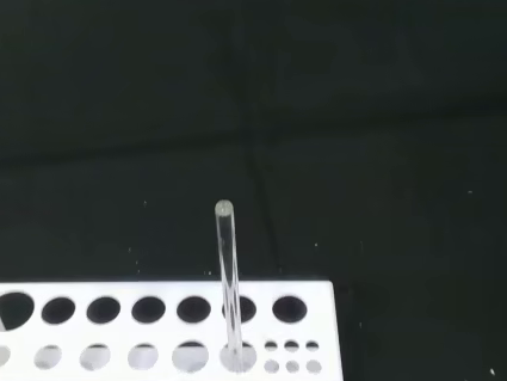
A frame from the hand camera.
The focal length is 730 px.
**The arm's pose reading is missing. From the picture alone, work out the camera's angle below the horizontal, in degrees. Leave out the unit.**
48

